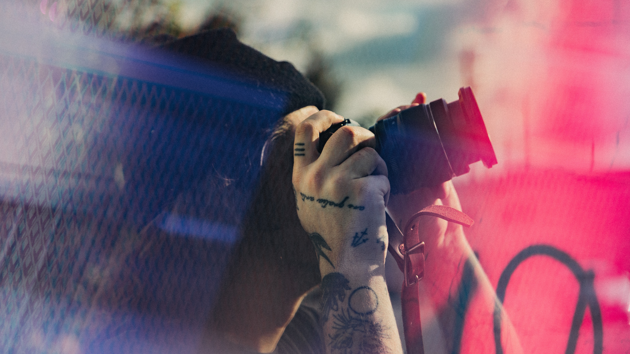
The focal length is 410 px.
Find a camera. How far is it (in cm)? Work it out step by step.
Position in the image: (430, 142)
Endpoints: (319, 151), (487, 132)
Span in the image = √((487 - 319)² + (151 - 132)²) = 169 px
Physical span ≈ 15.2 cm
Distance from the camera = focal length × physical span / span in the image = 410 × 15.2 / 169 = 36.9 cm
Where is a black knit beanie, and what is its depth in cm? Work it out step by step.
Position in the image: (250, 66)
Endpoints: (168, 42), (323, 100)
Span in the image = √((323 - 168)² + (100 - 42)²) = 165 px
Physical span ≈ 16.7 cm
Distance from the camera = focal length × physical span / span in the image = 410 × 16.7 / 165 = 41.5 cm
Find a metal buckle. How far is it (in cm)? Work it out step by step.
Position in the image: (408, 262)
Endpoints: (411, 285), (414, 245)
Span in the image = √((414 - 411)² + (285 - 245)²) = 40 px
Physical span ≈ 3.7 cm
Distance from the camera = focal length × physical span / span in the image = 410 × 3.7 / 40 = 37.9 cm
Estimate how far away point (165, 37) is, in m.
0.375
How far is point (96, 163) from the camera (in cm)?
32.1
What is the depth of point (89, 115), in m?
0.315
